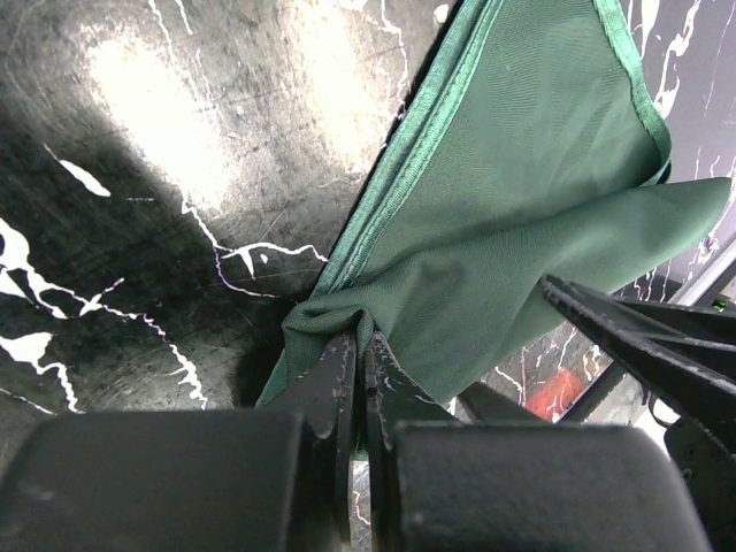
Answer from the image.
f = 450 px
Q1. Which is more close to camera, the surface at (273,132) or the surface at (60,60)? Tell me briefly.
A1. the surface at (60,60)

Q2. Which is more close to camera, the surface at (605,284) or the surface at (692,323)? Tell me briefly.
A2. the surface at (692,323)

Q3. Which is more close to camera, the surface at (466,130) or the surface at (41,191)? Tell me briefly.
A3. the surface at (41,191)

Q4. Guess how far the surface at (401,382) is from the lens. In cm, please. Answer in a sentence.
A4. That's 10 centimeters.

